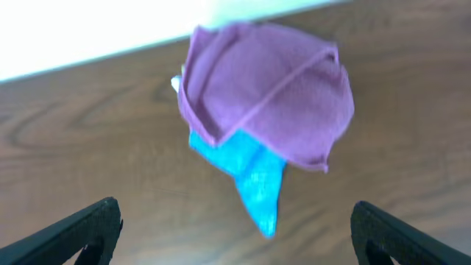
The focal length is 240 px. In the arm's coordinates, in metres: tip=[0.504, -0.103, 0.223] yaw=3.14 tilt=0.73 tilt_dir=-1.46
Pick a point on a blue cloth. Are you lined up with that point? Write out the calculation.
Blue cloth: pixel (243, 157)
Where the gripper would land if it went straight down: (250, 209)
Error right in the image ≈ -0.006 m
Error up in the image ≈ 0.055 m
Image right, in the arm's axes = (cos(yaw), sin(yaw)) = (cos(3.14), sin(3.14)) = (-1.000, 0.002)
Image up, in the arm's axes = (-sin(yaw), cos(yaw)) = (-0.002, -1.000)
Move = error right × image right + error up × image up = -0.006 × (-1.000, 0.002) + 0.055 × (-0.002, -1.000) = (0.006, -0.055) m
Target = tip + move = (0.504, -0.103) + (0.006, -0.055) = (0.510, -0.158) m
Distance to move = √(0.006² + (-0.055)²) = 0.055 m
Lined up (within 0.02 m)? 0.055 ≥ 0.02, so no
